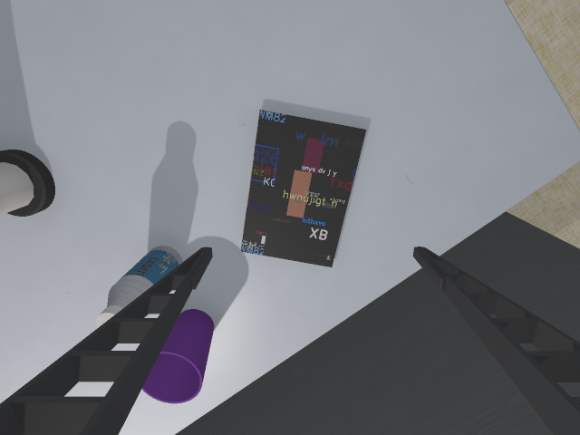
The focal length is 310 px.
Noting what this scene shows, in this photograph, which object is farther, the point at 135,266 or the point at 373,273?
the point at 373,273

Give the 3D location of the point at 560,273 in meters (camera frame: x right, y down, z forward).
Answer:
(0.552, 0.114, 0.631)

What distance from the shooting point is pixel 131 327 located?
0.098m

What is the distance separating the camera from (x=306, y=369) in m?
0.964

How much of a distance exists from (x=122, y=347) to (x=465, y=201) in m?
0.580

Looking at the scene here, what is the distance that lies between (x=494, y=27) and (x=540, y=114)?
0.119 m

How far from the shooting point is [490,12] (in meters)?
0.343

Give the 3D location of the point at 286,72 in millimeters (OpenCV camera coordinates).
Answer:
(-4, -175, 371)

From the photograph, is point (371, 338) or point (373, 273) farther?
point (371, 338)

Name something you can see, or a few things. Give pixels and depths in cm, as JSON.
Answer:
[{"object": "bottle", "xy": [140, 280], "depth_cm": 36.9}, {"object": "book", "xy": [300, 188], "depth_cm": 40.8}, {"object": "cup", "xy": [176, 371], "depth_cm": 45.4}]

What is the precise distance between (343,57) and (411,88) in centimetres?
9.0

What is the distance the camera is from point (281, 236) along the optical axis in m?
0.432

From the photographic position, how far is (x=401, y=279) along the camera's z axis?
1.505 ft

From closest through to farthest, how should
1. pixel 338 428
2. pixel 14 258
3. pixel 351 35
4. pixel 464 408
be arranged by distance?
pixel 351 35 < pixel 14 258 < pixel 464 408 < pixel 338 428

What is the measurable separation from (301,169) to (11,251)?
1.495ft

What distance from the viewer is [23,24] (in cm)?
36.5

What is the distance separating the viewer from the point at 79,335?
0.517 m

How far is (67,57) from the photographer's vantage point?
375 mm
